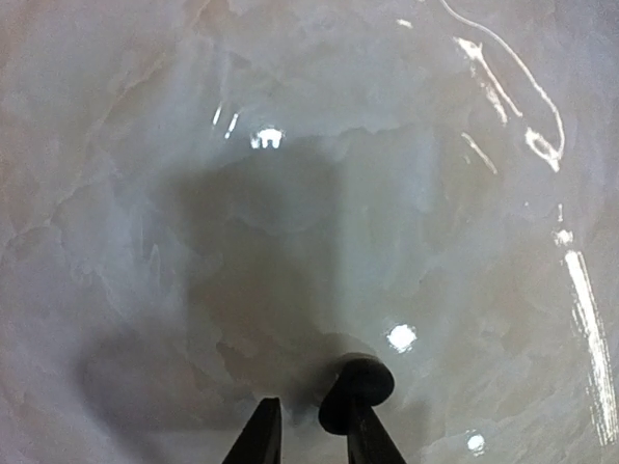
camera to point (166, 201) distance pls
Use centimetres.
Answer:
9.2 centimetres
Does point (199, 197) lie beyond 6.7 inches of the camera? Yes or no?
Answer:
No
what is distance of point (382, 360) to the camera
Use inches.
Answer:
4.2 inches
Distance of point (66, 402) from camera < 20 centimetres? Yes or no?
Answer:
Yes
